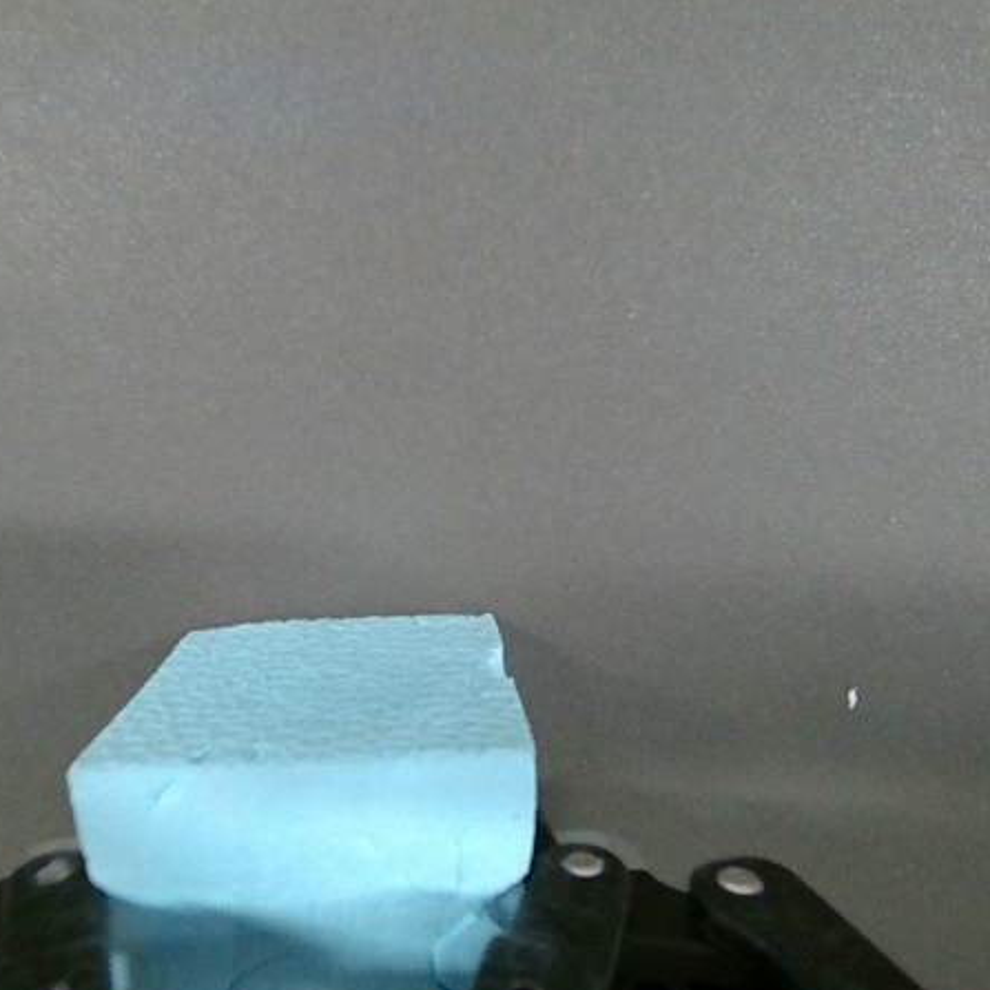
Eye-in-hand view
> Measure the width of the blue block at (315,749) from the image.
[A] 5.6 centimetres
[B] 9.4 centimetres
[A] 5.6 centimetres
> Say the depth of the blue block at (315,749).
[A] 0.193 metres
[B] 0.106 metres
[B] 0.106 metres
